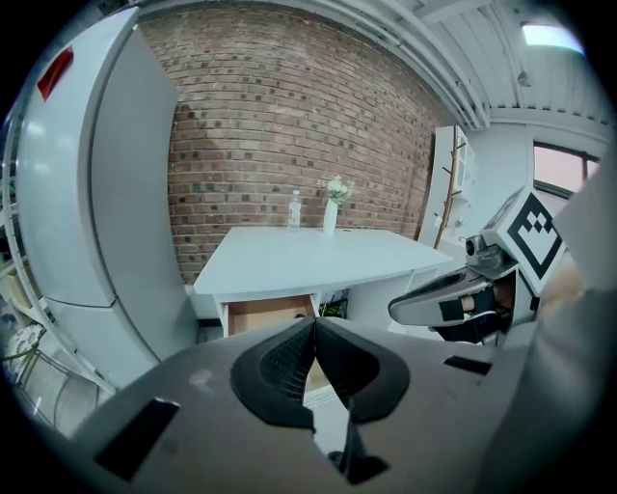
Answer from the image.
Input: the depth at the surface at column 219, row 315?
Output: 36.1 centimeters
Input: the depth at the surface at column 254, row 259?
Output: 43.7 centimeters
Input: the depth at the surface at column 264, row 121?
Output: 62.7 centimeters
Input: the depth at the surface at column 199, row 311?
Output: 78.7 centimeters
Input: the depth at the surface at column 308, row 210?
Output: 91.1 centimeters
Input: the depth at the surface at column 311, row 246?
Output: 60.7 centimeters
